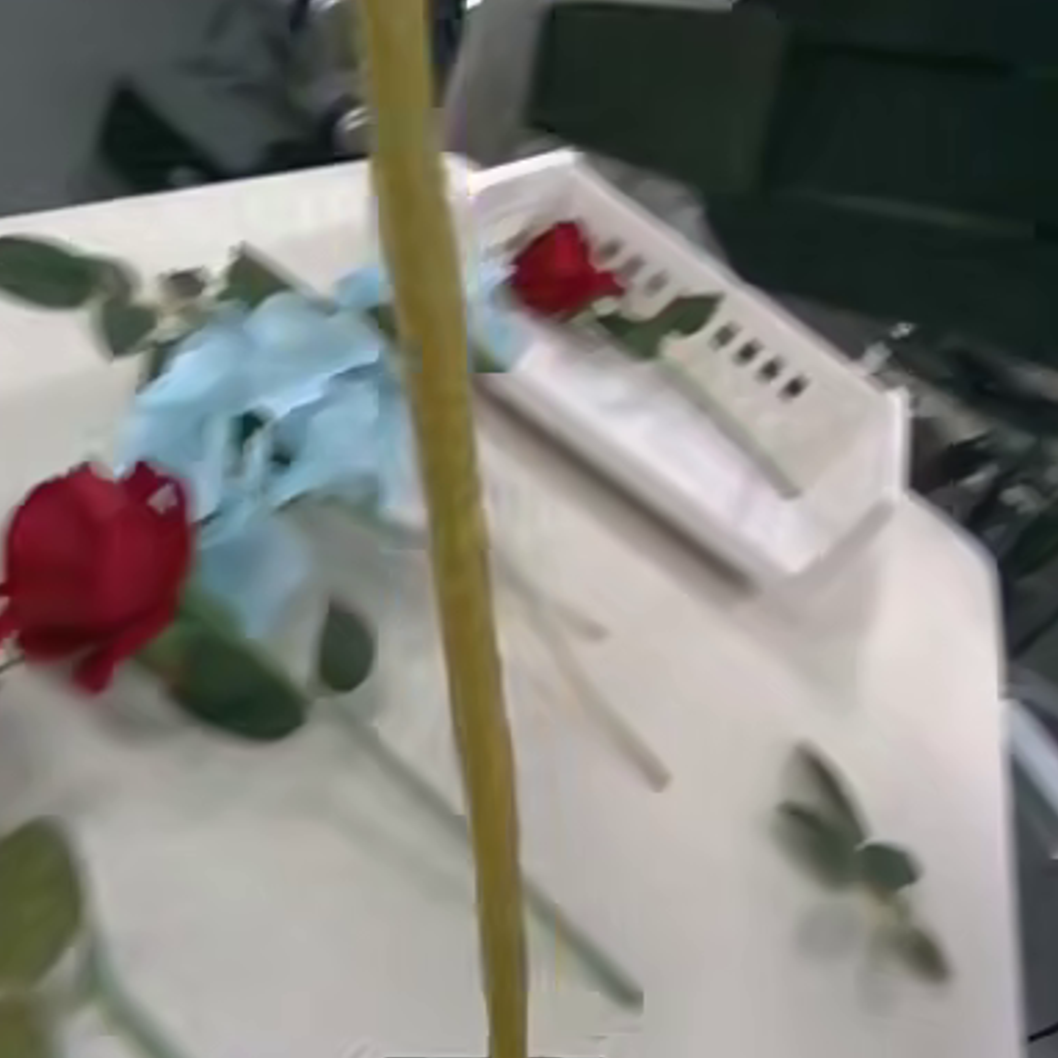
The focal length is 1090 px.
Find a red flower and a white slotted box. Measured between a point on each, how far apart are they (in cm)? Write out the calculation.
Red flower: at (95, 570), depth: about 38.1 cm
White slotted box: at (816, 459), depth: about 94.2 cm
Offset across the image: about 42.4 cm
Depth offset = 94.2 - 38.1 = 56.1 cm
Straight-line distance = sqrt(offset across the image^2 + depth offset^2) = sqrt(42.4^2 + 56.1^2) = 70.3 cm
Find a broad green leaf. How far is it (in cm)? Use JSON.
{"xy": [29, 901], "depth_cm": 30.1}
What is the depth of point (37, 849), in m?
0.300
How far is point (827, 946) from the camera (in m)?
0.537
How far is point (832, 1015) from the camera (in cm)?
50.3
